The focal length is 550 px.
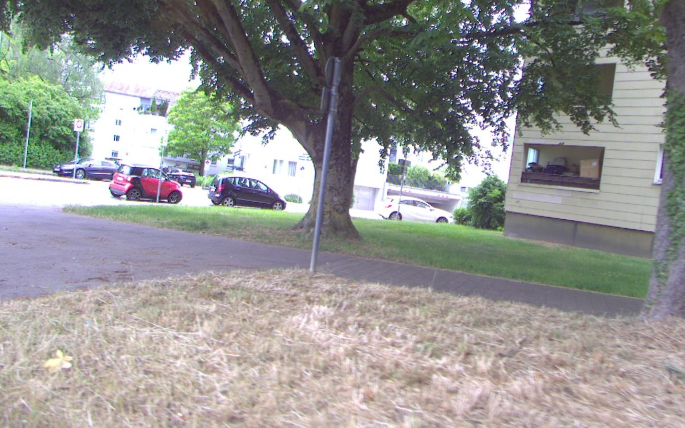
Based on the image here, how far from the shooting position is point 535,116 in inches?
603

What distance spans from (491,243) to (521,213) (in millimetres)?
3518

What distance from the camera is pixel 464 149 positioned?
56.2 feet

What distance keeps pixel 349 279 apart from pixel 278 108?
516 cm

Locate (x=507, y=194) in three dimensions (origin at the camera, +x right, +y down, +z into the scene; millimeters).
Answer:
(7128, -804, 23237)

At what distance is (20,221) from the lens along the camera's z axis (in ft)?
37.3

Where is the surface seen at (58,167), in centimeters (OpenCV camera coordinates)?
(-1748, -277, 3465)

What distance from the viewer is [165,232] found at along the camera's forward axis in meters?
11.9

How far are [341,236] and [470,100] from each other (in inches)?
288

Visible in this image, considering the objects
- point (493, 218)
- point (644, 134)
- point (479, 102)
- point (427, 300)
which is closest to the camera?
point (427, 300)

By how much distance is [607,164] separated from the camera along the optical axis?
1691 centimetres

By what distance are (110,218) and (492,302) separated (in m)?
10.0

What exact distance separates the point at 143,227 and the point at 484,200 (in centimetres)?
1564

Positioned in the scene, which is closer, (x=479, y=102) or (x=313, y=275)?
(x=313, y=275)

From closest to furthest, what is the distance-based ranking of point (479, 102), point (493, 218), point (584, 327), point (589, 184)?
point (584, 327) → point (479, 102) → point (589, 184) → point (493, 218)

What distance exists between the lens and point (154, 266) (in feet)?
25.4

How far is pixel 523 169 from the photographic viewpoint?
758 inches

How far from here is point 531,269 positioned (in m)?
10.9

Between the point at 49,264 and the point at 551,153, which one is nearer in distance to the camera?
the point at 49,264

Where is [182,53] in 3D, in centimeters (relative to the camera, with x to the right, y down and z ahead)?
(-434, -421, 1505)

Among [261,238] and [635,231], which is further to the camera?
[635,231]

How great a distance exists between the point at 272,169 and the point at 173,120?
829 inches

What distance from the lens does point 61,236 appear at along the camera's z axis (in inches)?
390
